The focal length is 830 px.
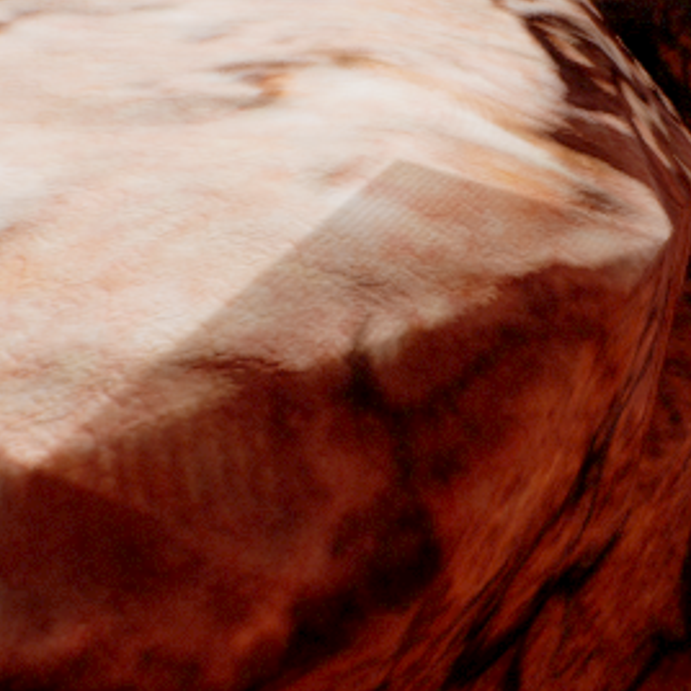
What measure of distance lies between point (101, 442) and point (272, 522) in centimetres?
53

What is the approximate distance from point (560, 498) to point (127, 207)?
2.16m

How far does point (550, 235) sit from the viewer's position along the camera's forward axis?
336 cm

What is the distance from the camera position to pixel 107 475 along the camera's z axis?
251cm

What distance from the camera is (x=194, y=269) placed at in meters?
2.98

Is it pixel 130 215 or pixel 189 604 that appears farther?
pixel 130 215

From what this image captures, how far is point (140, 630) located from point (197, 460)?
46 cm

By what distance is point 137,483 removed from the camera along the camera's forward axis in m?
2.53

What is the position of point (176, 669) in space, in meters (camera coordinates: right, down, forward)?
(-0.43, 0.86, 2.53)

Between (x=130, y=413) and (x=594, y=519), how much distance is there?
8.67ft

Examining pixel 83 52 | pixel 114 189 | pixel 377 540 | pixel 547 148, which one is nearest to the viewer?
pixel 377 540

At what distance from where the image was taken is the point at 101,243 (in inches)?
125

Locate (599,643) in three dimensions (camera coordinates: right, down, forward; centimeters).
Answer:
(167, 190, 546)

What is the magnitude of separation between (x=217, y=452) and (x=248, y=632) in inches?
20.0

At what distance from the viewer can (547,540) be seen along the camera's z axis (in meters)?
3.69

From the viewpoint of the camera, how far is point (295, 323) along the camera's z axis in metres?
2.86

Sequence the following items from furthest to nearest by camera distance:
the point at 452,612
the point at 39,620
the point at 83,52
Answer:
the point at 83,52, the point at 452,612, the point at 39,620

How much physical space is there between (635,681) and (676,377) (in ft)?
7.20

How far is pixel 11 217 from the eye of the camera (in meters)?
3.37

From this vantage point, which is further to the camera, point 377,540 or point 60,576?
point 377,540

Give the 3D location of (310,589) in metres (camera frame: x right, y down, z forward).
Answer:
(-0.08, 0.69, 2.59)

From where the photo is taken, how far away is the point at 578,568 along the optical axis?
477cm
